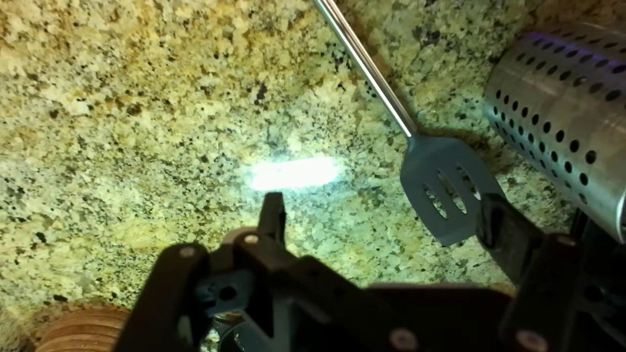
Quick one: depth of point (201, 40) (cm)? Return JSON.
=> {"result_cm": 31.9}
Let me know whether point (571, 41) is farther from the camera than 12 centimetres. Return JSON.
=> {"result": true}
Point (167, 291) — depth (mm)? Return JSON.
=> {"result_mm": 91}
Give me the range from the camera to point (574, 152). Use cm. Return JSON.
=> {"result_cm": 22.6}
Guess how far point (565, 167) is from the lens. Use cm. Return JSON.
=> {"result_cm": 23.7}
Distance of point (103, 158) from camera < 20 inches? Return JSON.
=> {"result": true}
